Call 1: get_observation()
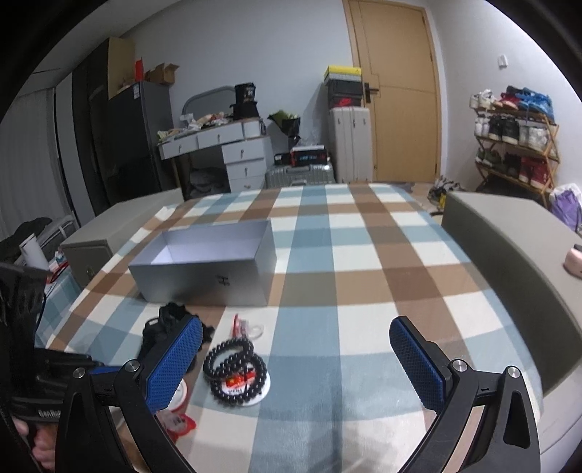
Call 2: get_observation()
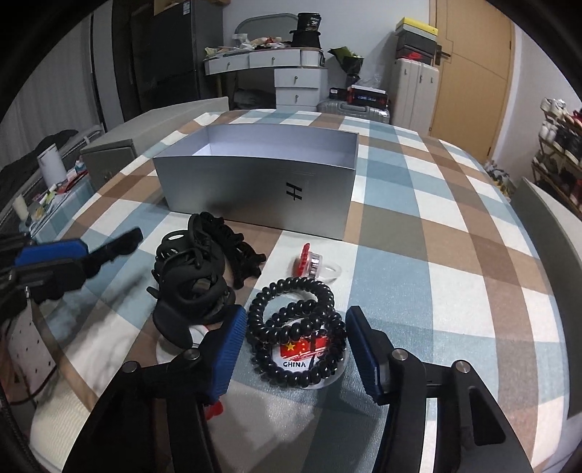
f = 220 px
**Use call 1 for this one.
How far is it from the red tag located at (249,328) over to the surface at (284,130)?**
The distance is about 188.7 cm.

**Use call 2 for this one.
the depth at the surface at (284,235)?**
Roughly 18.6 cm from the viewpoint.

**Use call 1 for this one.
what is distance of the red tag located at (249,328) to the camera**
It's roughly 21.9 cm from the lens.

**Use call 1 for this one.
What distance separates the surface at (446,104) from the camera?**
Roughly 155.3 cm from the viewpoint.

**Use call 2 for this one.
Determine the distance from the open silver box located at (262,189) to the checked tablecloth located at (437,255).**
Roughly 15.9 cm.

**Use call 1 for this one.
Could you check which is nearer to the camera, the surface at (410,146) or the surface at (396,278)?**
The surface at (396,278).

